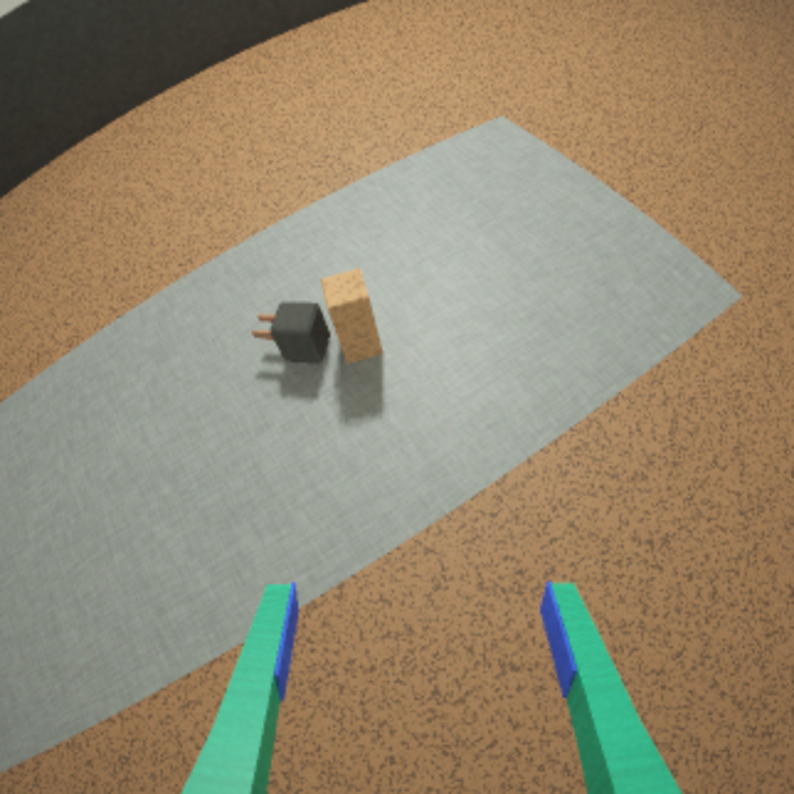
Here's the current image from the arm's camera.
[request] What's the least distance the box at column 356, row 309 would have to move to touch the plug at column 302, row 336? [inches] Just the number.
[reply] 0.2
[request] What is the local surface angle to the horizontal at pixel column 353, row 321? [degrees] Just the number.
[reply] 90
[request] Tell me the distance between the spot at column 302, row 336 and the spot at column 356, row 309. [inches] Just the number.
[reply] 1.6
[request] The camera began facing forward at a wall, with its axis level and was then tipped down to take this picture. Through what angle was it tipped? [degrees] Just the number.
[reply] 59
